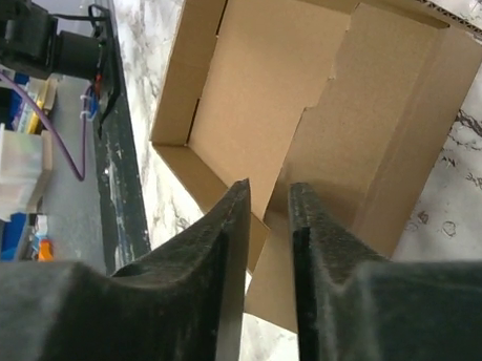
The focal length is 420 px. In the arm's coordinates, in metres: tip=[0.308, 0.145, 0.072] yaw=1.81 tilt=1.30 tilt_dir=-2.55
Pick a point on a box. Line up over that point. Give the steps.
Box: at (318, 73)
Going straight down, the gripper lands at: (281, 190)
Gap right in the picture ≈ -0.033 m, after correcting for the viewing angle (in raw pixels, the point is right of the landing spot)
Gap up in the picture ≈ 0.071 m
Picture right, in the arm's axes = (cos(yaw), sin(yaw)) = (cos(1.81), sin(1.81)) = (-0.237, 0.972)
Picture up, in the arm's axes = (-sin(yaw), cos(yaw)) = (-0.972, -0.237)
Move = gap right × picture right + gap up × picture up = -0.033 × (-0.237, 0.972) + 0.071 × (-0.972, -0.237) = (-0.061, -0.049) m
Goal = tip + move = (0.308, 0.145) + (-0.061, -0.049) = (0.247, 0.096) m
Length of the move = √((-0.061)² + (-0.049)²) = 0.078 m
Lined up already (within 0.02 m)? 0.078 ≥ 0.02, so no
